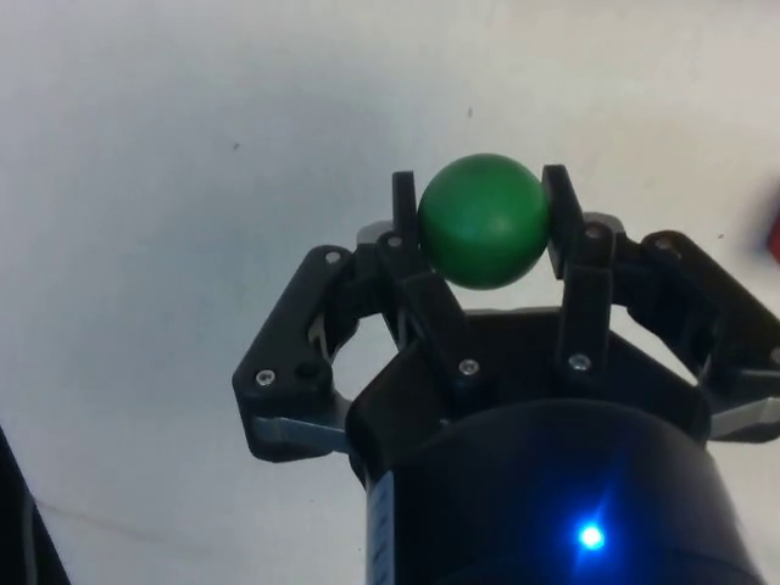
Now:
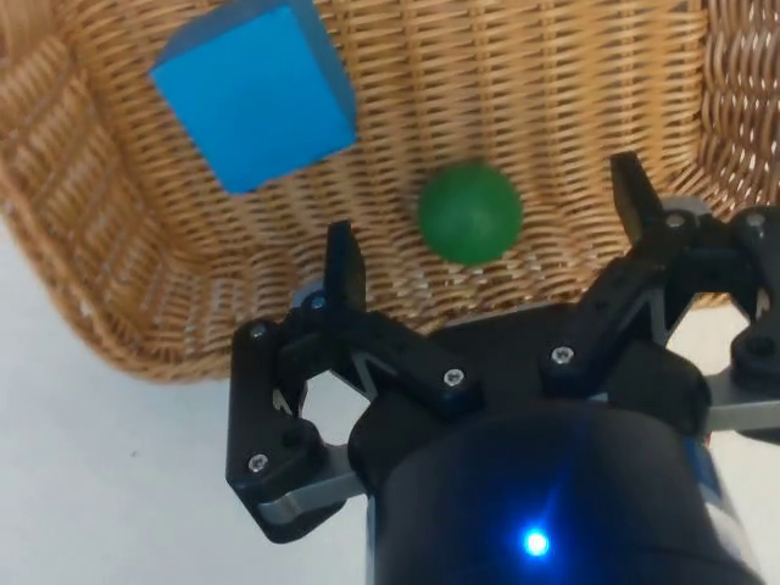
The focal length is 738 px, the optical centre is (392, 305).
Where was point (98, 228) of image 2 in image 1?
out of view
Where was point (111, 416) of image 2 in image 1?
[233, 79]
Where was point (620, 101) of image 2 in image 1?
out of view
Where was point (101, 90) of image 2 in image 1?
out of view
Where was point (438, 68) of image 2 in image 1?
out of view
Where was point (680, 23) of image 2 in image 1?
out of view
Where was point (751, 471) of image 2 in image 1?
out of view
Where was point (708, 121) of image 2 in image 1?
out of view
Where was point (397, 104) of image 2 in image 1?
out of view
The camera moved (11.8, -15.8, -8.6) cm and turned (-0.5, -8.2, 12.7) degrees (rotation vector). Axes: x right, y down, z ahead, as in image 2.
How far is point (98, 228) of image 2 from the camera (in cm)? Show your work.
In image 1: out of view, so can't triangulate
Estimated depth ≈ 29.9 cm
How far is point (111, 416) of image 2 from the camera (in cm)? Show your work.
In image 1: (233, 79)
Lens distortion: small
With the camera's turn undone = (233, 79) rotated by (0.5, 8.2, -12.7) degrees = (295, 106)
Parallax in y = 106 − 416 = -310 px
Pixels from centre = 106 − 305 = -199 px
Depth = (focal length × move down − pixels from centre × move ahead) / parallax = (738 × (-15.8) − (-199) × (-8.6)) / (-310) = (-11660.4 − 1711.4) / (-310) = -13371.8 / (-310) = 43.1 cm
